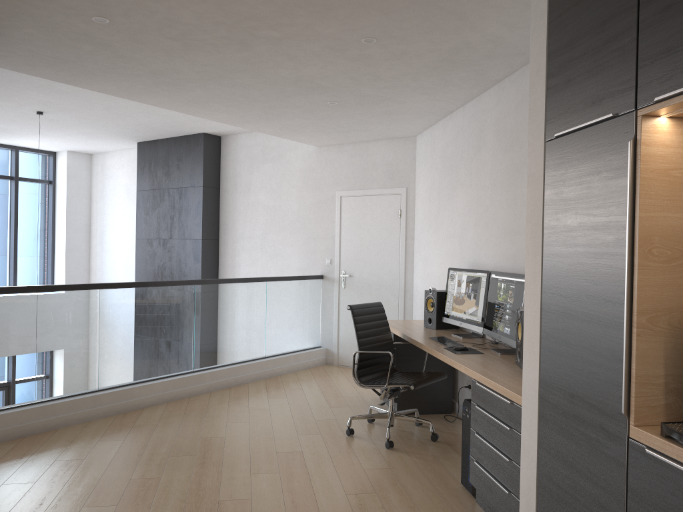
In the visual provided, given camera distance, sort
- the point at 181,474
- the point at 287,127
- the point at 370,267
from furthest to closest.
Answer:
1. the point at 370,267
2. the point at 287,127
3. the point at 181,474

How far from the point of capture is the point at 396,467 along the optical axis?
3858 millimetres

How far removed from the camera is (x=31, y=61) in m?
4.16

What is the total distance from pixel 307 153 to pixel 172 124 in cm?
181

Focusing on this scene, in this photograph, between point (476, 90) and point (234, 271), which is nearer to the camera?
point (476, 90)

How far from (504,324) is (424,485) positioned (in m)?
1.15

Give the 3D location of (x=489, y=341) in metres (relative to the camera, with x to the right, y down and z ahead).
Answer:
(1.12, 0.64, 4.47)

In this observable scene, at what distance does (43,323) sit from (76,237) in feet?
20.0

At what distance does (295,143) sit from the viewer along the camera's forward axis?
25.0ft

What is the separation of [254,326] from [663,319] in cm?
490

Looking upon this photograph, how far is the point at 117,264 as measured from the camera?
388 inches

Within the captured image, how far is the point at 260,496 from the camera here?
337 cm

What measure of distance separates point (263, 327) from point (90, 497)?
331 centimetres

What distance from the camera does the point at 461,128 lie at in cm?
521

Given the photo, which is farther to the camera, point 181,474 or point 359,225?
point 359,225

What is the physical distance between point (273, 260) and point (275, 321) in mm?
1345

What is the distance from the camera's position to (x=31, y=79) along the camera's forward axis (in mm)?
5684

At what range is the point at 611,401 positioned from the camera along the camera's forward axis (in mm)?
2066

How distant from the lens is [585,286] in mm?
2236

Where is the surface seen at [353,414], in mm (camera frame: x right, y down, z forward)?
(106, 1365, 5096)

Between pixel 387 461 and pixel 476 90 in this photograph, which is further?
pixel 476 90

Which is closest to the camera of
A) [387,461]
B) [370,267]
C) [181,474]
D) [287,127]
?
[181,474]

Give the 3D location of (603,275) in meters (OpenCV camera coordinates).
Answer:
(0.94, 0.07, 2.13)
